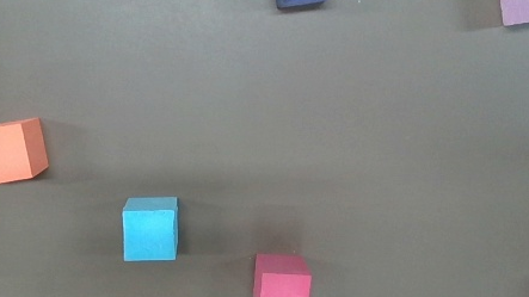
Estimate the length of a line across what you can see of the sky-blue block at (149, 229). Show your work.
Physical size: about 6.0 cm
Opposite edges: (123, 229), (177, 229)
Apparent size = 177 - 123 = 54 px
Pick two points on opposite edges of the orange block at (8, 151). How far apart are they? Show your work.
Physical size: about 6.4 cm
Opposite edges: (3, 123), (14, 180)
Apparent size = sqrt((14 - 3)^2 + (180 - 123)^2) = 58 px
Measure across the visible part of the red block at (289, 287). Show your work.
Physical size: about 6.4 cm
Opposite edges: (255, 285), (309, 289)
Apparent size = sqrt((309 - 255)^2 + (289 - 285)^2) = 54 px
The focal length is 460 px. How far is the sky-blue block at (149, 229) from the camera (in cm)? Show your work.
Distance = focal length * physical size / apparent size = 460 * 6.0 / 54 = 51.1 cm
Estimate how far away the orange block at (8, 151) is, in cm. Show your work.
Distance = focal length * physical size / apparent size = 460 * 6.4 / 58 = 50.8 cm
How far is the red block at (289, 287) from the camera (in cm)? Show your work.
Distance = focal length * physical size / apparent size = 460 * 6.4 / 54 = 54.5 cm
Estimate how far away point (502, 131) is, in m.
0.585
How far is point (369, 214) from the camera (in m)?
0.596
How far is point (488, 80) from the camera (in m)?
0.574
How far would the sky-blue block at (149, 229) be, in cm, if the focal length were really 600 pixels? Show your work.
Distance = focal length * physical size / apparent size = 600 * 6.0 / 54 = 66.7 cm
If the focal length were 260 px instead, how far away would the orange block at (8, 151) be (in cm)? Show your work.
Distance = focal length * physical size / apparent size = 260 * 6.4 / 58 = 28.7 cm
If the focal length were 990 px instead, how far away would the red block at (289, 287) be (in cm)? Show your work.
Distance = focal length * physical size / apparent size = 990 * 6.4 / 54 = 117.3 cm
